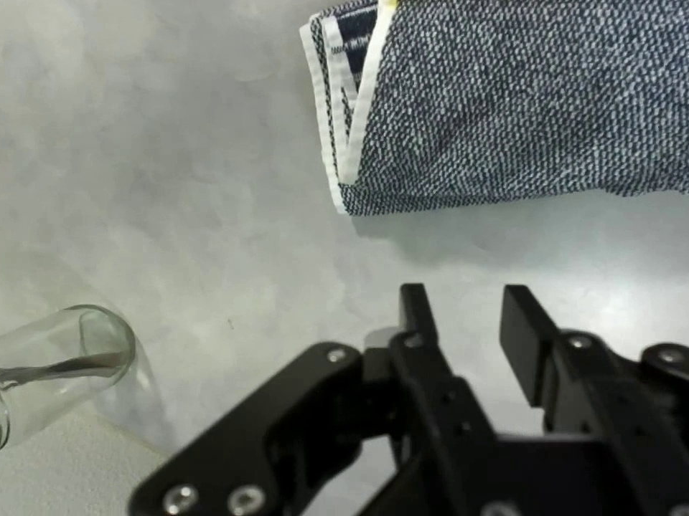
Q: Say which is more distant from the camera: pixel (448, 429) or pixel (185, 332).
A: pixel (185, 332)
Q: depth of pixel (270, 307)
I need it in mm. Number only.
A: 423
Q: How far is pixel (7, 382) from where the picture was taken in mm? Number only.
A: 373
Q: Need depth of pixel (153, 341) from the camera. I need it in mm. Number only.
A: 474
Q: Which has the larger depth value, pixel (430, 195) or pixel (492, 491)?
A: pixel (430, 195)
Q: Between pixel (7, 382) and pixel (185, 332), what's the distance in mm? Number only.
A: 129
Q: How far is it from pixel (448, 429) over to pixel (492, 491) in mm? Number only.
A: 17
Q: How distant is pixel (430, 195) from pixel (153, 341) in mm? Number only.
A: 291
